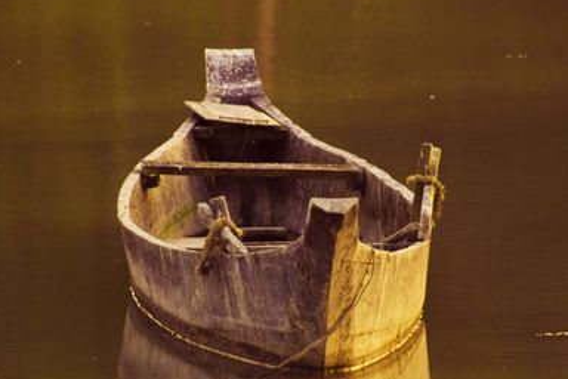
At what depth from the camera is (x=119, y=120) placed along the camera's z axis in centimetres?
3823

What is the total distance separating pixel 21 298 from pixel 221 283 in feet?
11.4

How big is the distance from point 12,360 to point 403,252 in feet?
7.22

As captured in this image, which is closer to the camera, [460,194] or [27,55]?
[460,194]

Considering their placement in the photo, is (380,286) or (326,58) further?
(326,58)

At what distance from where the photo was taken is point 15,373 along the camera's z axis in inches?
975

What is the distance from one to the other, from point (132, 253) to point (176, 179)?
2656mm

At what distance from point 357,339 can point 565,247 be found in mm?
5679

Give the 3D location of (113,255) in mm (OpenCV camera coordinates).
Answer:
(-914, 352, 29381)

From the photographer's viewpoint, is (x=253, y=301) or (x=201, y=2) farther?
(x=201, y=2)

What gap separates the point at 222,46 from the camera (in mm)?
45299

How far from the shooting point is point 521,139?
119ft

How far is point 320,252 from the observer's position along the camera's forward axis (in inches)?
894

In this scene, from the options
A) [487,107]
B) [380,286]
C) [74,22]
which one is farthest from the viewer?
[74,22]

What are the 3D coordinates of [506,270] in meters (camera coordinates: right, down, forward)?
(1.15, 0.42, 28.49)

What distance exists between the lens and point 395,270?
78.7 ft

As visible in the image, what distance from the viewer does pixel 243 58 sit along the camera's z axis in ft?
106

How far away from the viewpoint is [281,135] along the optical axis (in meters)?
30.6

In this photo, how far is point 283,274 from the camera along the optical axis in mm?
23311

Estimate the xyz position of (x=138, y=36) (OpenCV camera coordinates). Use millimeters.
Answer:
(-1247, -1311, 47056)

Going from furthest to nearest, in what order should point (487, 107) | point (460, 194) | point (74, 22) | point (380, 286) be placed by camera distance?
point (74, 22)
point (487, 107)
point (460, 194)
point (380, 286)

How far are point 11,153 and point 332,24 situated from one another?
12684mm

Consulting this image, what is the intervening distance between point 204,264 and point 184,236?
171 inches
